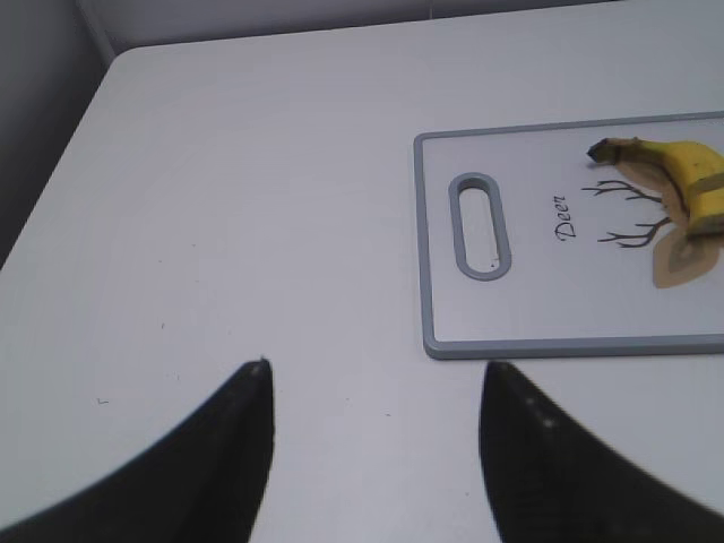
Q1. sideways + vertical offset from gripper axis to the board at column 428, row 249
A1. Right 4.4 cm; down 7.1 cm.

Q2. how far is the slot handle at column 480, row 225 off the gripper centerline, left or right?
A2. Right 8.6 cm.

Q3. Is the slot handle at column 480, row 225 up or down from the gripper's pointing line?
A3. Down.

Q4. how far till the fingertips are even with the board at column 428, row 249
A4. 29.5 cm.

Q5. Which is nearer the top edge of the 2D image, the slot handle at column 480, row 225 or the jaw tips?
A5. The slot handle at column 480, row 225.

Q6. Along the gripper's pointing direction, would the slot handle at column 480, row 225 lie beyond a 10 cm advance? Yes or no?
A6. Yes.

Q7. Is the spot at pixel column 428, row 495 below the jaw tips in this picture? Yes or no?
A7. Yes.

